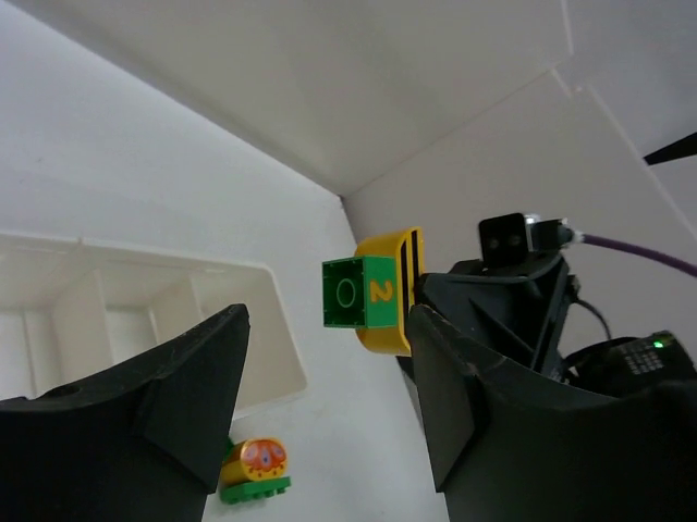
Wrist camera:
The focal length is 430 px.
Looking from the small green square brick at (359, 285) in the image, is the green lego at (247, 492) up or down?
down

Would a robot that picked up the green lego at (247, 492) and carried it to the small green square brick at (359, 285) need to move it farther from the camera or closer to the camera?
closer

Toward which side of the frame must the small green square brick at (359, 285) be moved to get to the green lego at (247, 492)? Say left or right.
left

